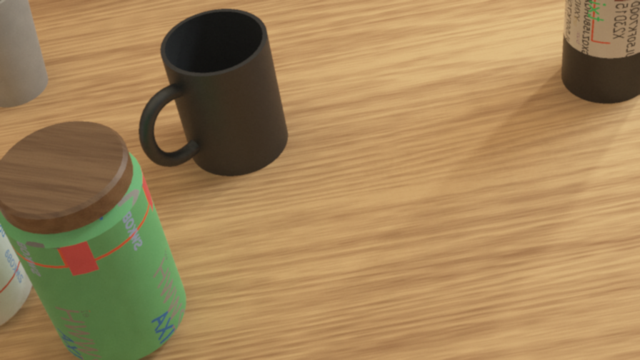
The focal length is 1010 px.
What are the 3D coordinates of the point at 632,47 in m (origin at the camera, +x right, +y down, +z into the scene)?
(0.203, -0.086, 0.654)

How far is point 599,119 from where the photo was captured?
0.678m

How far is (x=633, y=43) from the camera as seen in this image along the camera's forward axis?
2.141 ft

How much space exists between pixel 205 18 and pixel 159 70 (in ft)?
0.391

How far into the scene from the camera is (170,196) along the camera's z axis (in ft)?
2.229

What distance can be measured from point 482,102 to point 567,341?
8.16 inches

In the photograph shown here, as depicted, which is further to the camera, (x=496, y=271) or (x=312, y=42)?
(x=312, y=42)

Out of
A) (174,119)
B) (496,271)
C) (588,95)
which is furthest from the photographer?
(174,119)

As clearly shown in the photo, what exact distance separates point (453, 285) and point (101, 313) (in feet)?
0.668

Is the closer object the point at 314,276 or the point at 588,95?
the point at 314,276

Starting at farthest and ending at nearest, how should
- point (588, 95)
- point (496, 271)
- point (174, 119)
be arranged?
point (174, 119)
point (588, 95)
point (496, 271)

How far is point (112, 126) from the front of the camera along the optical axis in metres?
0.739

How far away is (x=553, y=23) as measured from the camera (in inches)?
29.78

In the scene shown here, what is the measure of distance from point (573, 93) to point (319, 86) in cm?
18.1

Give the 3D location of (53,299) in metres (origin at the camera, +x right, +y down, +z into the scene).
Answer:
(-0.144, 0.065, 0.543)

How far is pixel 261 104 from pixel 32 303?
0.191 metres

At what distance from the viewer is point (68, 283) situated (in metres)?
0.527

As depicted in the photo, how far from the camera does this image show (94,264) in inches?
20.46

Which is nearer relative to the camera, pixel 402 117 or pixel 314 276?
pixel 314 276

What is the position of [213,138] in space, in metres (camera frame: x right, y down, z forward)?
(-0.070, -0.027, 0.662)

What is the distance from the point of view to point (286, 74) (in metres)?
0.755

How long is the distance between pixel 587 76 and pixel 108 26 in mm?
389
